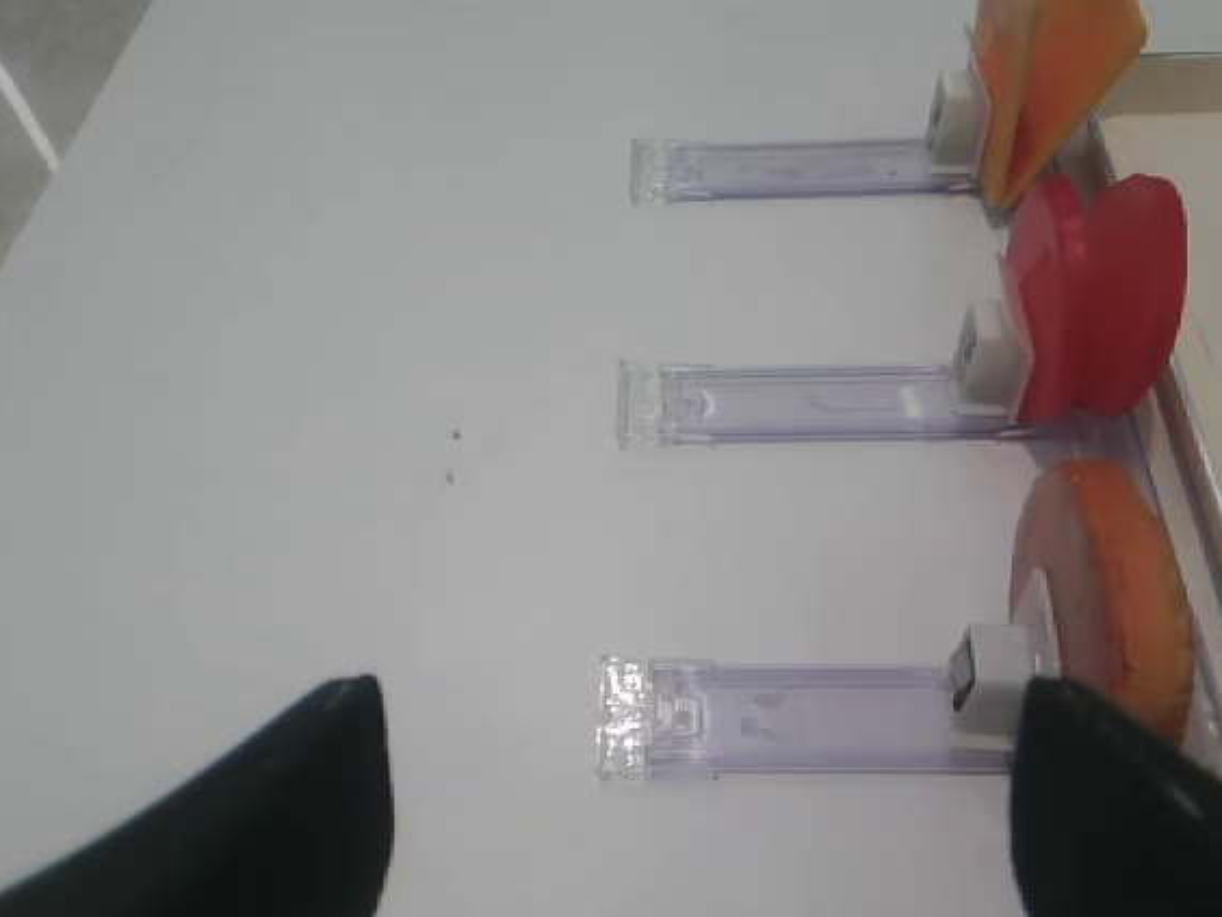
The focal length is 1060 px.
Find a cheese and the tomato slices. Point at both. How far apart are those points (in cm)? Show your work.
Cheese: pixel (1051, 66), depth ≈ 41.9 cm
Tomato slices: pixel (1101, 293), depth ≈ 34.0 cm
Difference in the image plane ≈ 10.3 cm
Depth difference = 41.9 − 34.0 = 7.9 cm
Total distance = √(difference in the image plane² + depth difference²) = √(10.3² + 7.9²) = 13.0 cm
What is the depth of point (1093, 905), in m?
0.101
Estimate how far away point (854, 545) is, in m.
0.368
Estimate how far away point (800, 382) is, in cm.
41.3
